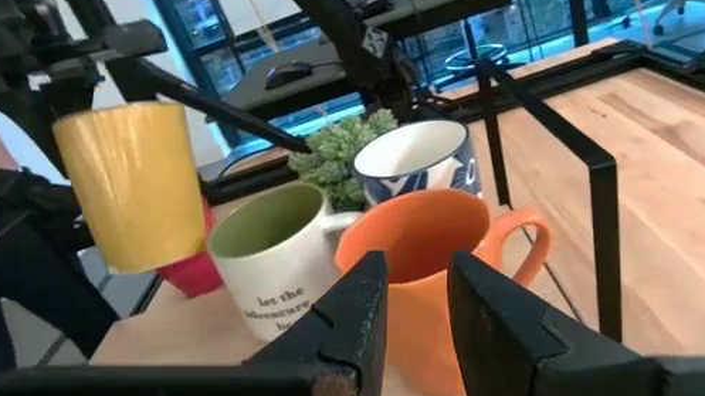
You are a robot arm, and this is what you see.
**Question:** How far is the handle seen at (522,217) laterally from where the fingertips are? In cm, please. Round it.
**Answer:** 7 cm right

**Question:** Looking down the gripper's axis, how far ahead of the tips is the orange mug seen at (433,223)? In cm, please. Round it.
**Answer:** 16 cm

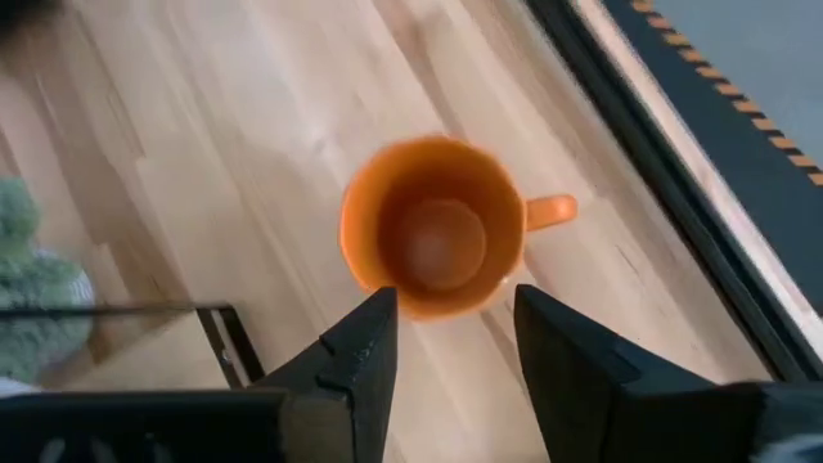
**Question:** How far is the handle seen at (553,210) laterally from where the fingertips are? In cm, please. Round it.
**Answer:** 5 cm right

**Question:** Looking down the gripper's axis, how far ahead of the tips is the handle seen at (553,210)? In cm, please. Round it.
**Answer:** 10 cm

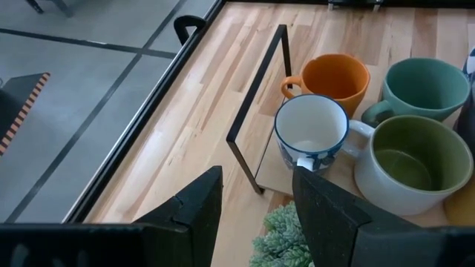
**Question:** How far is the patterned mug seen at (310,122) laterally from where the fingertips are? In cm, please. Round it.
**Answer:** 8 cm right

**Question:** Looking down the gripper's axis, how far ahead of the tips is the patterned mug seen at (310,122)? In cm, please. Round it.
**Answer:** 19 cm

